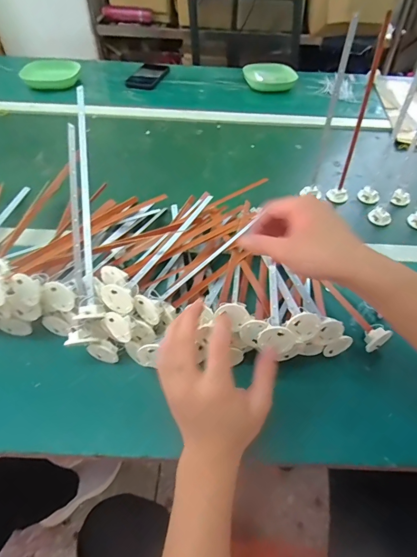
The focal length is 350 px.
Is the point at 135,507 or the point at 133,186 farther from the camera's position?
the point at 133,186

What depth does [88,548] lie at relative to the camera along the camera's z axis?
0.560 meters

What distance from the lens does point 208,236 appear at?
544mm

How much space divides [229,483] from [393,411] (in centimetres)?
22.2

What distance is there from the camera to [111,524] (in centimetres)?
56.7

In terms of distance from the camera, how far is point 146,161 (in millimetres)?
773

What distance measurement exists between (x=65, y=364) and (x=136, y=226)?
0.830 feet

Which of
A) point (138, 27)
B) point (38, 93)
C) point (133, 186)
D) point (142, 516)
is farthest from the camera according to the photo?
point (138, 27)

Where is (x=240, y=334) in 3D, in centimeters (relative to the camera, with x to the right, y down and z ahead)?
(3.7, 6.3, 39.8)

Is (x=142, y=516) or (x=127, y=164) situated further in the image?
(x=127, y=164)

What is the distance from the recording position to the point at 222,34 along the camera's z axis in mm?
1928

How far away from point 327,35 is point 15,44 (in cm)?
183.7

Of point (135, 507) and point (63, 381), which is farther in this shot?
point (135, 507)

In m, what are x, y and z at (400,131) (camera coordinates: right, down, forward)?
(0.456, -0.348, 0.813)

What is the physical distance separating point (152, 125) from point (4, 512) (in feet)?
2.756

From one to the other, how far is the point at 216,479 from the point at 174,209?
0.428m

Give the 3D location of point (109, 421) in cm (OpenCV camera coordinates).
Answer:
(-11.2, 16.5, 41.6)

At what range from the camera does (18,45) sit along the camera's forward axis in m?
2.225

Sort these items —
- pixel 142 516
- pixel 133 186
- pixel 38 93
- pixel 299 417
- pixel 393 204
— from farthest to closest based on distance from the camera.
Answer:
1. pixel 38 93
2. pixel 133 186
3. pixel 393 204
4. pixel 142 516
5. pixel 299 417

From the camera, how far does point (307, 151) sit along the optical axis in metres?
0.786

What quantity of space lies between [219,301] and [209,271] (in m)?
0.121

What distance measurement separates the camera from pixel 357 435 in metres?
0.404

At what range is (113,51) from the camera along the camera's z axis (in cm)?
217.2
